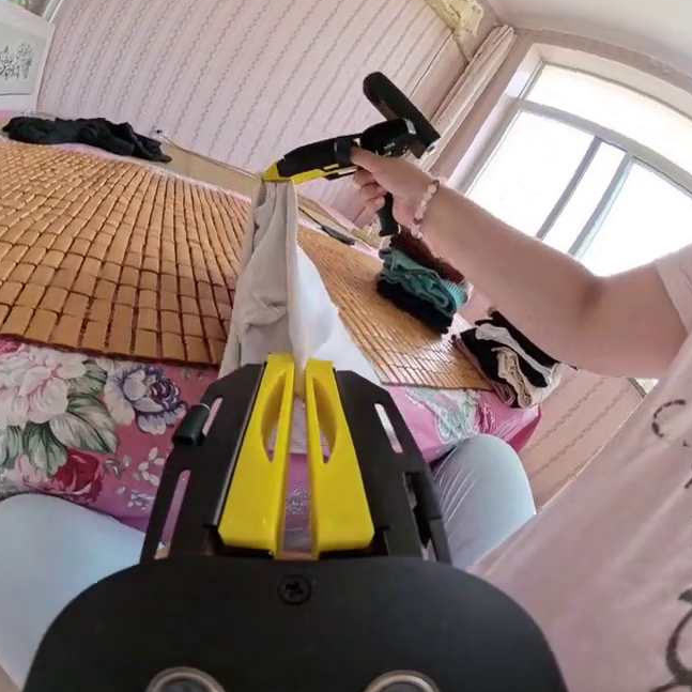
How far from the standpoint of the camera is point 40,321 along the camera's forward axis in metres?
0.174

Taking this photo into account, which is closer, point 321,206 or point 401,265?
point 401,265

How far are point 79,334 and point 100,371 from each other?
4.7cm

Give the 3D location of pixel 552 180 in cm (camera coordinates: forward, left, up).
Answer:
(178.7, -158.6, 123.2)

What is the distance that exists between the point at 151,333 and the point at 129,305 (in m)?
0.052

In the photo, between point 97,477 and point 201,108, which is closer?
point 97,477

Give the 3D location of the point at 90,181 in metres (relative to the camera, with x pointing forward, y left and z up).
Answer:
(0.446, 0.548, 0.373)

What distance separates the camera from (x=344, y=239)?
130.1 cm

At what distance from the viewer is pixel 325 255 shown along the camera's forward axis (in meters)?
0.914

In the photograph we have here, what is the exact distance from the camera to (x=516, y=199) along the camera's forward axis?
2008 millimetres

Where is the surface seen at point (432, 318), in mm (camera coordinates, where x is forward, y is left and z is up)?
(860, -253, 81)

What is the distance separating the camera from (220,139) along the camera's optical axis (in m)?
1.647

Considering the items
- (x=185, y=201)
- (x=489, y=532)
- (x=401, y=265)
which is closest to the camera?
(x=489, y=532)

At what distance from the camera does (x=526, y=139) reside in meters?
1.917

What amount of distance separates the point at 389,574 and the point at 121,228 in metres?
0.544

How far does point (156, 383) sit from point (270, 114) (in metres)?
2.234

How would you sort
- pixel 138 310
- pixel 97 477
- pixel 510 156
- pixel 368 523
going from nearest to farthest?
pixel 368 523
pixel 97 477
pixel 138 310
pixel 510 156

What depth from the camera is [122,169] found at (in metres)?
0.584

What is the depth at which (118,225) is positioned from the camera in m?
0.375

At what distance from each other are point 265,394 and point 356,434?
0.034 m

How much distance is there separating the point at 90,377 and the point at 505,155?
2929 mm

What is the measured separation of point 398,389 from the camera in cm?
46.5

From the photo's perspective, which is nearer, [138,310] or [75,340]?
[75,340]
